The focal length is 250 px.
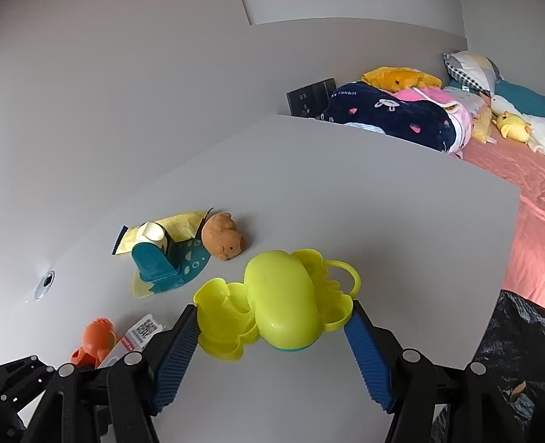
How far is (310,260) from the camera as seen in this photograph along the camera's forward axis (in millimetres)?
125

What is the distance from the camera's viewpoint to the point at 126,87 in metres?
0.317

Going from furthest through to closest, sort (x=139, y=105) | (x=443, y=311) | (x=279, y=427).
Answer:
(x=139, y=105) → (x=443, y=311) → (x=279, y=427)

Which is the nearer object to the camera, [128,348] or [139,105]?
[128,348]

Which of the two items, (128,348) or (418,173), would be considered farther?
(418,173)

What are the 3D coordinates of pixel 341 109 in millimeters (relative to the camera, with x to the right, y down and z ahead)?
(155, -257, 510)

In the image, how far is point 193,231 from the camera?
10.02 inches

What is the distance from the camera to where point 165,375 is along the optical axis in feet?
0.221

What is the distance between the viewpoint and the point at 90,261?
0.984ft

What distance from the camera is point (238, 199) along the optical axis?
12.00 inches

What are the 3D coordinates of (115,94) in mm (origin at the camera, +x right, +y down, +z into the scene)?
(-253, -214, 310)

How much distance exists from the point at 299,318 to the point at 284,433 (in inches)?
3.65

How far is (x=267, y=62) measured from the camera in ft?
1.503

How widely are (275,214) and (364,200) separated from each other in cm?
9.5

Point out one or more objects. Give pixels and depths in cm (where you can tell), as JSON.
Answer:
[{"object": "navy blanket", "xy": [390, 116], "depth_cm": 42.4}, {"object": "black trash bag", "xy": [536, 356]}, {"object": "yellow-green toy", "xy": [277, 301], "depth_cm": 9.7}]

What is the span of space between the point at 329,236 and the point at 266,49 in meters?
0.447

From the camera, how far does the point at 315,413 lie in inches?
4.62

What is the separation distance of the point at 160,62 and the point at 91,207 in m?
0.278
